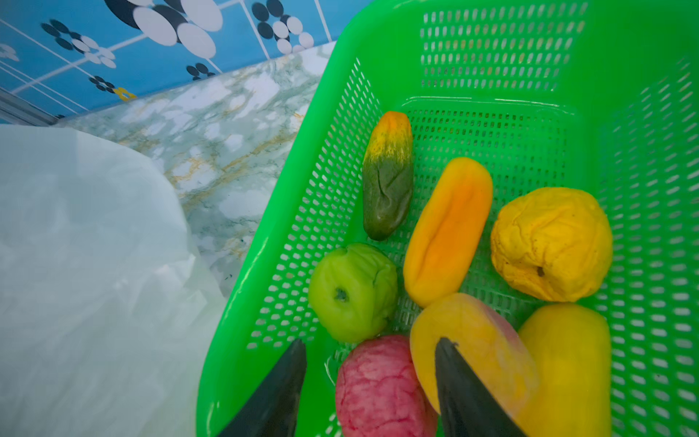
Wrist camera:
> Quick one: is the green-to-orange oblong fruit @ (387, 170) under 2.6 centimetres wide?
No
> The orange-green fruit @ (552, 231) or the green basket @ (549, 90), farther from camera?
The green basket
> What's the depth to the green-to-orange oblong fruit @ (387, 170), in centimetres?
21.9 centimetres
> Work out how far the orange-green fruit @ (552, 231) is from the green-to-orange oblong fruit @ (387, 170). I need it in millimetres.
126 millimetres
